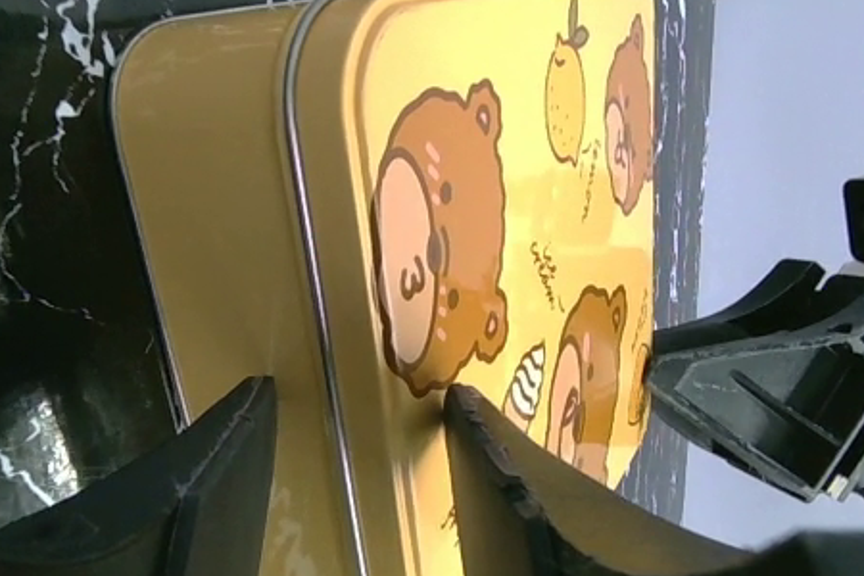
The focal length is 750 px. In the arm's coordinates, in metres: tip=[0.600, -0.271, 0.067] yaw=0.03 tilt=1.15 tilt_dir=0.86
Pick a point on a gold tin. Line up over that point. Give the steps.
Gold tin: at (390, 175)
Where the gripper would land: (359, 394)
Gap right in the image: about -0.014 m, ignoring height (the point only appears right of the landing spot because of the viewpoint)
Gap up in the image: about 0.042 m
Image right, in the arm's axes = (cos(yaw), sin(yaw)) = (cos(0.03), sin(0.03)) = (1.000, 0.030)
Image up, in the arm's axes = (-sin(yaw), cos(yaw)) = (-0.030, 1.000)
Move = gap right * image right + gap up * image up = -0.014 * (1.000, 0.030) + 0.042 * (-0.030, 1.000) = (-0.015, 0.042) m
Goal = tip + move = (0.600, -0.271) + (-0.015, 0.042) = (0.585, -0.229) m
Length of the move = sqrt((-0.015)^2 + 0.042^2) = 0.045 m
Lined up before moving (within 0.02 m)? 0.045 >= 0.02, so no
